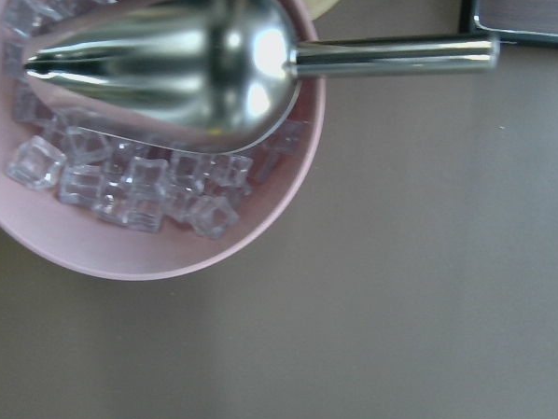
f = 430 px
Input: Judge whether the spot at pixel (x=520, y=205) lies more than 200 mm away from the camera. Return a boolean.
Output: true
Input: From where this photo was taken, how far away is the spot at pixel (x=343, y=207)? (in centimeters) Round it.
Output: The spot at pixel (x=343, y=207) lies at roughly 33 cm from the camera.
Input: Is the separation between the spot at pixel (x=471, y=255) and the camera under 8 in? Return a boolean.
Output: false
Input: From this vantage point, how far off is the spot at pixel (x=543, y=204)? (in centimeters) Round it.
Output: The spot at pixel (x=543, y=204) lies at roughly 34 cm from the camera.
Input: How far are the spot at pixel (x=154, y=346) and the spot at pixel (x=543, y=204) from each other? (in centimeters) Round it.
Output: Measured point to point, the spot at pixel (x=154, y=346) and the spot at pixel (x=543, y=204) are 33 cm apart.
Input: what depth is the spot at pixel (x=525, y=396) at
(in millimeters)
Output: From the lens, the spot at pixel (x=525, y=396) is about 356 mm away.
